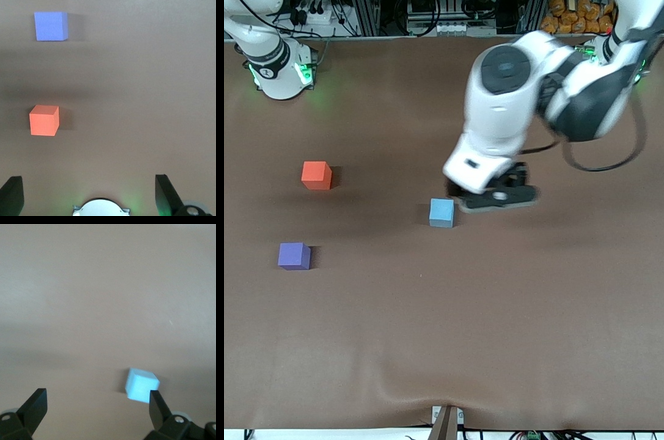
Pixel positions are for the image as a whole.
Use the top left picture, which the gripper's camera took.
Give the sideways, vertical and forward/back distances from the fingertips to the purple block near (x=50, y=27). Measure in mm. A rough figure will do. Reply in plain English.
=> The displacement from the fingertips to the purple block near (x=50, y=27) in the end-effector frame is 103 mm left, 175 mm up and 352 mm forward.
how far from the orange block near (x=45, y=120) are the gripper tips right now
Measure in mm. A rough figure will do. Reply in plain English.
=> The gap from the gripper tips to the orange block near (x=45, y=120) is around 429 mm.
